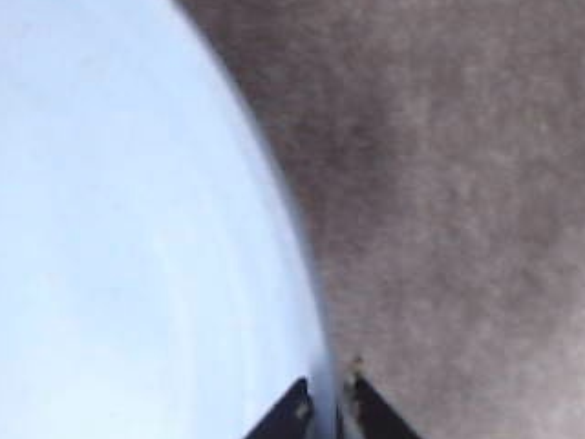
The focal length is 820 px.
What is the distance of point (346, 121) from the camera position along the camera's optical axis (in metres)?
0.216

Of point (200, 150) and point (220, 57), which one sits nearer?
point (200, 150)

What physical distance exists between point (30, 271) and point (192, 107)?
2.36 inches

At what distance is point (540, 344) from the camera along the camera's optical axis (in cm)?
19.2

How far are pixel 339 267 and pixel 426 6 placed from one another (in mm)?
70

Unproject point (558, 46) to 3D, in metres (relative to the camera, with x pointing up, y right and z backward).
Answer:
(0.040, 0.062, -0.190)

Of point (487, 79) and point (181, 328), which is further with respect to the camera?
point (487, 79)

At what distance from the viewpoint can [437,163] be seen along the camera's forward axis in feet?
0.670

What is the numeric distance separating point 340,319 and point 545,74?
3.17 inches

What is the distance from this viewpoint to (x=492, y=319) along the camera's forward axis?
19.8 cm

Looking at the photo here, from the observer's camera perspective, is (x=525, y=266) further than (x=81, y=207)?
Yes

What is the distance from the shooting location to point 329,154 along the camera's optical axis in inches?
8.61

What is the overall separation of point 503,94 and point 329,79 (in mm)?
47

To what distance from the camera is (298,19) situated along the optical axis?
22.3 centimetres

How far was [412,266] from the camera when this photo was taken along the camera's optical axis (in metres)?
0.208

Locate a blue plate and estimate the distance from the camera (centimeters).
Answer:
(6, 225), 18.2 centimeters

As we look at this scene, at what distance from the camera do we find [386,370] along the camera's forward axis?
8.31 inches

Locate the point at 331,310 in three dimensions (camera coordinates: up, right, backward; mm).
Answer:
(-24, 10, -219)
